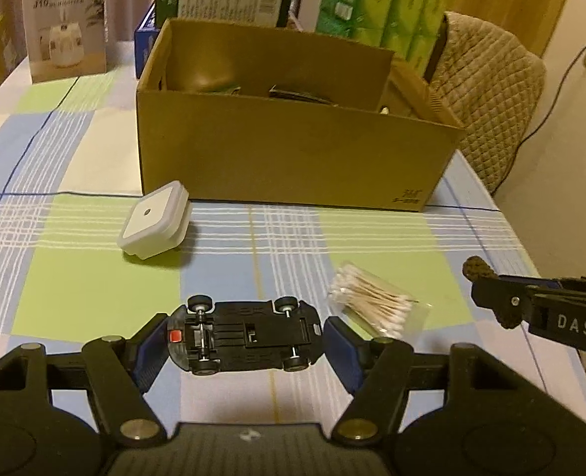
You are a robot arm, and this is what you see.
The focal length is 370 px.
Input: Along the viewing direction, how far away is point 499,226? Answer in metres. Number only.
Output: 0.481
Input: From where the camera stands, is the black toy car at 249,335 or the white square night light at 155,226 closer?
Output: black toy car
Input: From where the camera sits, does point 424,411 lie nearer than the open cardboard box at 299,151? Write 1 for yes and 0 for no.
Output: 1
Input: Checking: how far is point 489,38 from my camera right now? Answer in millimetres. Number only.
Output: 701
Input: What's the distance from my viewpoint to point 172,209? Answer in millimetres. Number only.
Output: 293
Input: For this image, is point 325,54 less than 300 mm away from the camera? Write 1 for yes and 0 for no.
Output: 0
